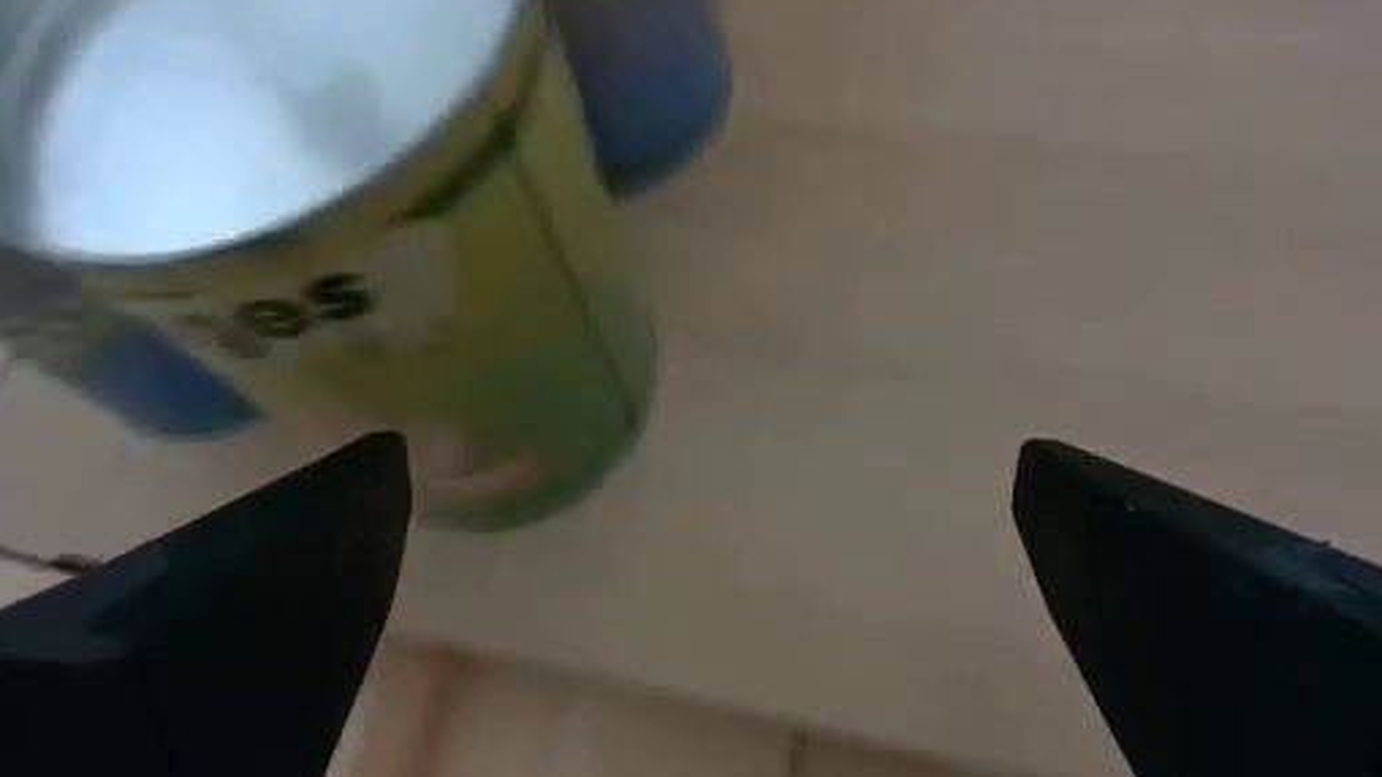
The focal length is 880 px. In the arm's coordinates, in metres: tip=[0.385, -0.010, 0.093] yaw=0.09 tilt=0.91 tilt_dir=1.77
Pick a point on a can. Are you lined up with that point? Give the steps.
Can: pixel (256, 123)
Spot straight below the gripper: (754, 613)
Error right in the picture ~ -0.050 m
Error up in the picture ~ 0.032 m
Picture right, in the arm's axes = (cos(yaw), sin(yaw)) = (cos(0.09), sin(0.09)) = (0.996, 0.090)
Picture up, in the arm's axes = (-sin(yaw), cos(yaw)) = (-0.090, 0.996)
Move = error right * picture right + error up * picture up = -0.050 * (0.996, 0.090) + 0.032 * (-0.090, 0.996) = (-0.053, 0.027) m
Target = tip + move = (0.385, -0.010) + (-0.053, 0.027) = (0.332, 0.017) m
Distance to move = sqrt((-0.053)**2 + 0.027**2) = 0.059 m
Lined up (within 0.02 m)? 0.059 >= 0.02, so no
